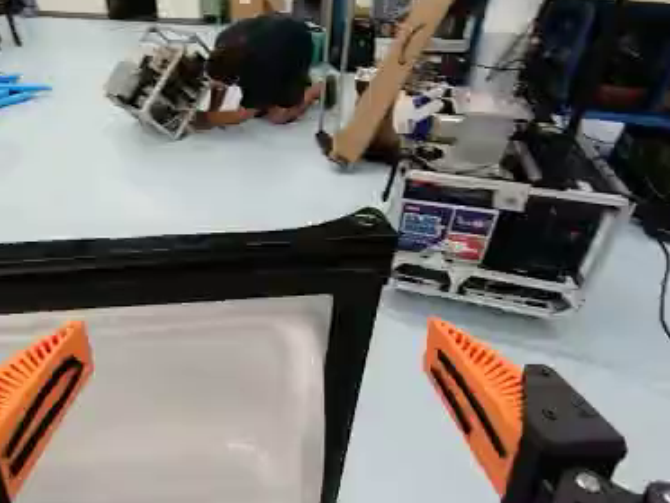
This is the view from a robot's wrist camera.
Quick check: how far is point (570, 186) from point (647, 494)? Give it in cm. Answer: 124.2 centimetres
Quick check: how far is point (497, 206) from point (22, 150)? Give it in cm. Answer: 231.9 centimetres
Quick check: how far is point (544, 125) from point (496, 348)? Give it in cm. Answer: 70.2 centimetres
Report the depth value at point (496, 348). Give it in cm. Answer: 134.3 centimetres
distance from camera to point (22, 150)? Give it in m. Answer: 2.068 metres
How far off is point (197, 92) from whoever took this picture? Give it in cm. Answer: 230.4 centimetres
